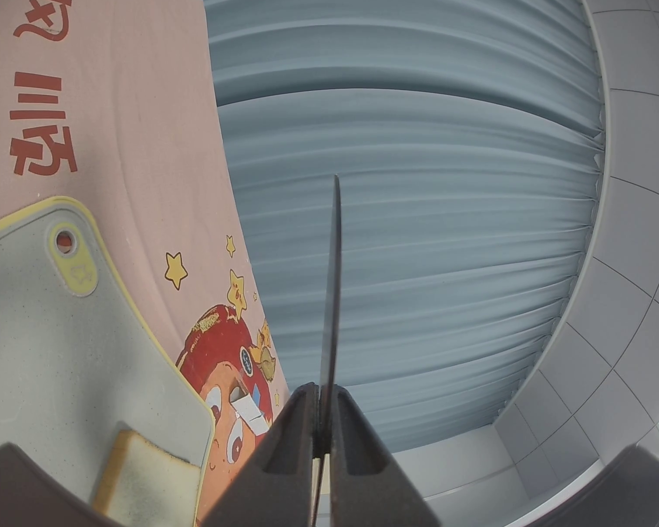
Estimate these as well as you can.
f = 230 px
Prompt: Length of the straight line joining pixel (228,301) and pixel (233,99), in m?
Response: 0.742 m.

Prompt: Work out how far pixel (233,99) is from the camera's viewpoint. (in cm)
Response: 65.1 cm.

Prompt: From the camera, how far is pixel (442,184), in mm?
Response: 928 mm.

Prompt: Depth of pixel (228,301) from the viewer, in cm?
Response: 31.5 cm.

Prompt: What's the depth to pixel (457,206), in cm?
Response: 98.0 cm.

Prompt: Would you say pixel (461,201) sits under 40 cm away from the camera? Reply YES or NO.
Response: NO.

